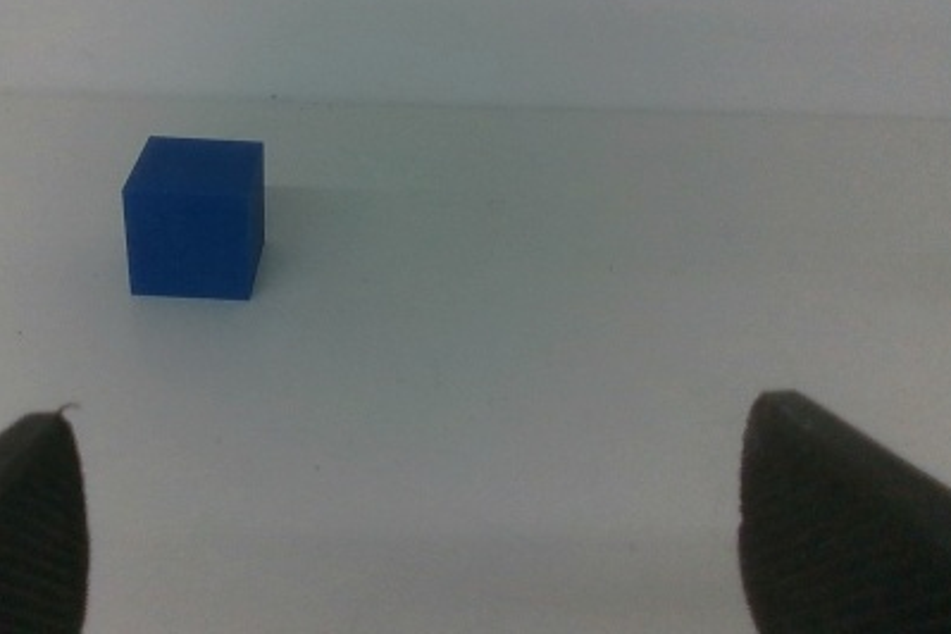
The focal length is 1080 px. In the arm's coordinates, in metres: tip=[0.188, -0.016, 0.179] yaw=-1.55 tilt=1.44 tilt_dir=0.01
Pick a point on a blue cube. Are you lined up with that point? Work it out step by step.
Blue cube: at (194, 191)
Where the gripper would land, going straight down: below the picture
Gap right in the picture ≈ -0.067 m
Gap up in the picture ≈ 0.292 m
Picture right, in the arm's axes = (cos(yaw), sin(yaw)) = (cos(-1.55), sin(-1.55)) = (0.021, -1.000)
Picture up, in the arm's axes = (-sin(yaw), cos(yaw)) = (1.000, 0.021)
Move = gap right × picture right + gap up × picture up = -0.067 × (0.021, -1.000) + 0.292 × (1.000, 0.021) = (0.291, 0.073) m
New position = tip + move = (0.188, -0.016) + (0.291, 0.073) = (0.479, 0.057) m
Length of the move = √(0.291² + 0.073²) = 0.300 m
Lined up (within 0.02 m)? 0.300 ≥ 0.02, so no
